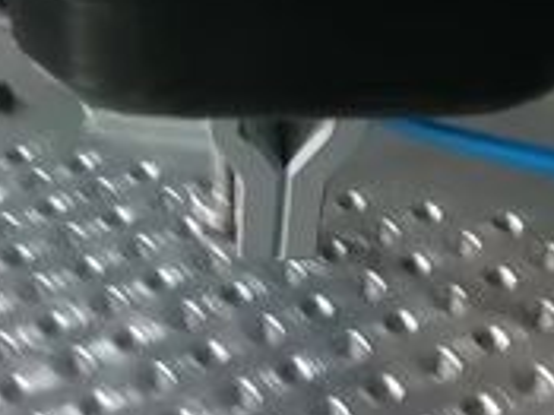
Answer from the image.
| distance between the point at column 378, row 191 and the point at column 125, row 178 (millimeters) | 72 |
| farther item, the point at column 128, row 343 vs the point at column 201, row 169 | point at column 201, row 169 |
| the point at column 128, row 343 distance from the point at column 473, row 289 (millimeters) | 84 |
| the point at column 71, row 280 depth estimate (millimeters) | 244 |
